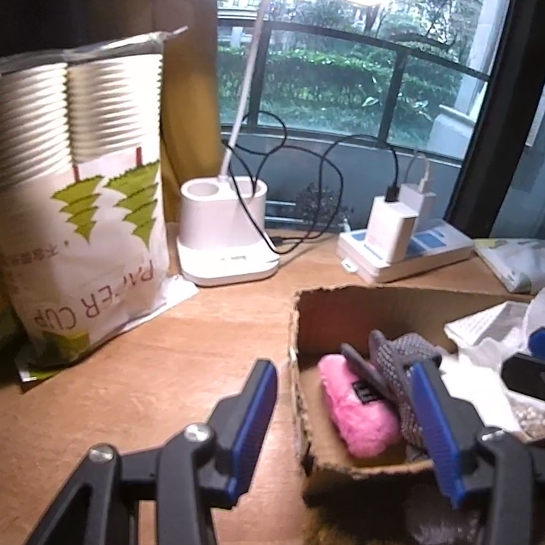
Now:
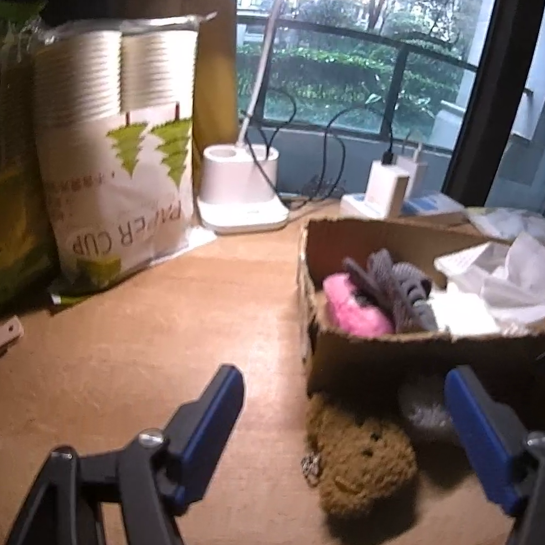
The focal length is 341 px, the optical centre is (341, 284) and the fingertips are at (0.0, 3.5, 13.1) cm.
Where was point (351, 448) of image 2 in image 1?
out of view
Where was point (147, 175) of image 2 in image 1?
[108, 237]
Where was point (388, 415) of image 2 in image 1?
[392, 534]
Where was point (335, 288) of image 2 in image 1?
[333, 377]
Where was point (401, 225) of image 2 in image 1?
[408, 290]
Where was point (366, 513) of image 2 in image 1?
out of view
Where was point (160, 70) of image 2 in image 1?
[115, 107]
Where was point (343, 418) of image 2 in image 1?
[343, 541]
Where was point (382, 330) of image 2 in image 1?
[387, 430]
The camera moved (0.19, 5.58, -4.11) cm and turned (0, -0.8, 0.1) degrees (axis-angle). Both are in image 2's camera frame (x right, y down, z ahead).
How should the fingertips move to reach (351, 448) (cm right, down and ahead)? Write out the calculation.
In image 1: out of view, so can't triangulate
Depth: about 16.2 cm
Right of the camera: about 0.5 cm
Down from the camera: about 8.5 cm
Offset = (right, down, depth) - fingertips = (0.5, 8.5, 16.2) - (0.0, 3.5, 13.1) = (0.5, 5.0, 3.1) cm
If I closed now, would that point be between the fingertips? no
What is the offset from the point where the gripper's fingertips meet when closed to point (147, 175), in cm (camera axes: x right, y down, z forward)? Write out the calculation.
In image 1: (108, 237)
Lens distortion: too large to triangulate
Depth: about 22.9 cm
Right of the camera: about -15.4 cm
Down from the camera: about -8.6 cm
Offset = (right, down, depth) - fingertips = (-15.4, -8.6, 22.9) - (0.0, 3.5, 13.1) = (-15.4, -12.1, 9.8) cm
If I closed now, would that point be between the fingertips? no
